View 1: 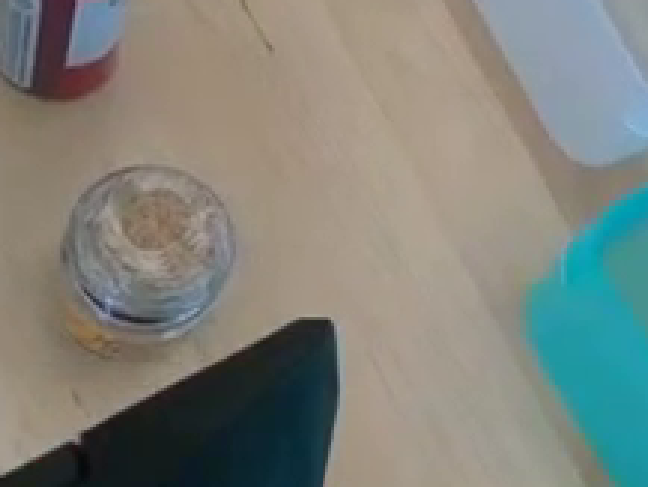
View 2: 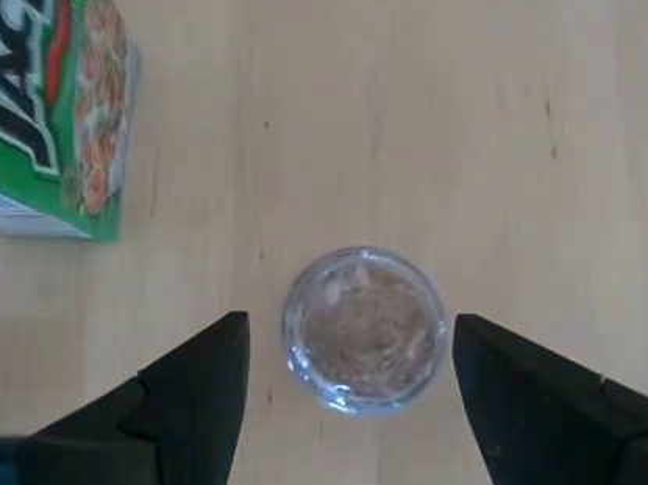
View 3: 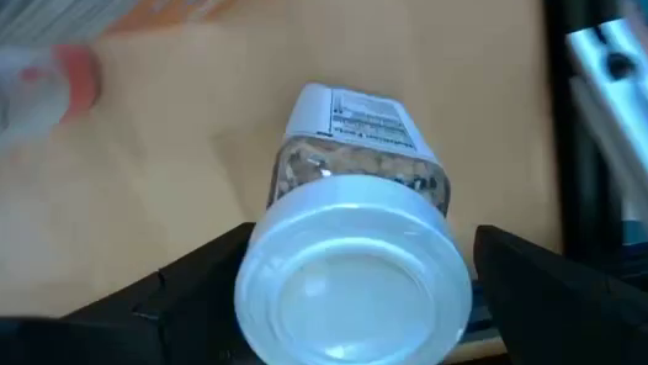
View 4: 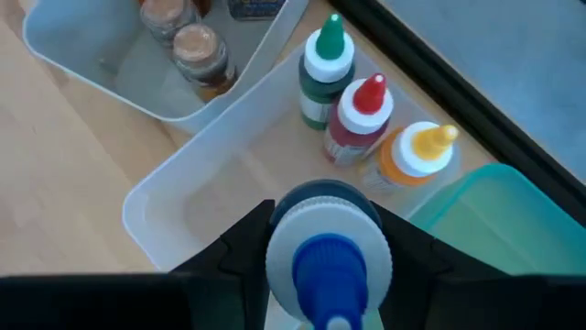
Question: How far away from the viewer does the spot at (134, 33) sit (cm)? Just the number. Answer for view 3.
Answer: 15.8

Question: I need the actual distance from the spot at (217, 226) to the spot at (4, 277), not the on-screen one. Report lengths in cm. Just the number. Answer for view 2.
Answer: 7.3

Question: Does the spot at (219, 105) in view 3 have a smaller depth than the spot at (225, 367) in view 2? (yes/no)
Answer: No.

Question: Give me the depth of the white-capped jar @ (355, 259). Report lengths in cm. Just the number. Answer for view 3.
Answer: 7.6

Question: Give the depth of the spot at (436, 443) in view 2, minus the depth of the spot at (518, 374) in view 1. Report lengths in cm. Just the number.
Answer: -16.7

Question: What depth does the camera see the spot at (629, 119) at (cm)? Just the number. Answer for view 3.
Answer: 13.6

